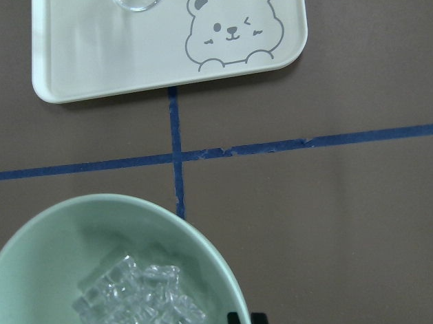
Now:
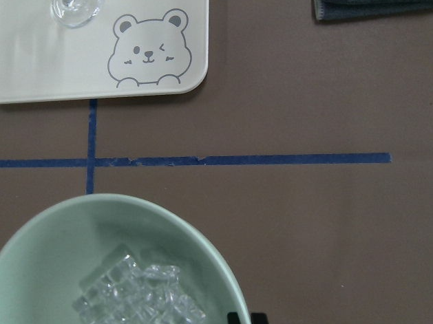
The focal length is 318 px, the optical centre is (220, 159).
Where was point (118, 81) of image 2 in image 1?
[200, 64]
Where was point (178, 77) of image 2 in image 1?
[270, 52]
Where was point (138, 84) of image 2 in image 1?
[224, 64]
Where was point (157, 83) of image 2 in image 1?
[246, 61]
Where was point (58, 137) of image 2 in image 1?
[135, 132]
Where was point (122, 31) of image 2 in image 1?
[197, 8]
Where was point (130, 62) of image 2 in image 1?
[211, 41]
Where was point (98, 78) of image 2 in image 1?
[176, 63]
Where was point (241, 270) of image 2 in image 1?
[371, 262]
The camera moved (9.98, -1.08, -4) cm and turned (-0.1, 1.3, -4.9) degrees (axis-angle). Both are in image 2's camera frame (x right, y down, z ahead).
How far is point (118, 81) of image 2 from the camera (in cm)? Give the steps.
Same point in image 1: (200, 64)
Lens distortion: small
With the camera's turn undone = (200, 64) rotated by (0.1, -1.3, 4.9) degrees = (201, 62)
Disparity in x = 201 - 118 = 83 px
Pixels from centre = 201 - 220 = -19 px
Depth = (focal length * move right - pixels from centre * move ahead) / disparity = (318 * 9.98 - (-19) * (-4)) / 83 = (3173.64 - 76) / 83 = 3097.64 / 83 = 37.3 cm
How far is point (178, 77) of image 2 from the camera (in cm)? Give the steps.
Same point in image 1: (270, 52)
Lens distortion: small
With the camera's turn undone = (270, 52) rotated by (0.1, -1.3, 4.9) degrees = (272, 56)
Disparity in x = 272 - 178 = 94 px
Pixels from centre = 272 - 220 = 52 px
Depth = (focal length * move right - pixels from centre * move ahead) / disparity = (318 * 9.98 - 52 * (-4)) / 94 = (3173.64 - (-208)) / 94 = 3381.64 / 94 = 36.0 cm
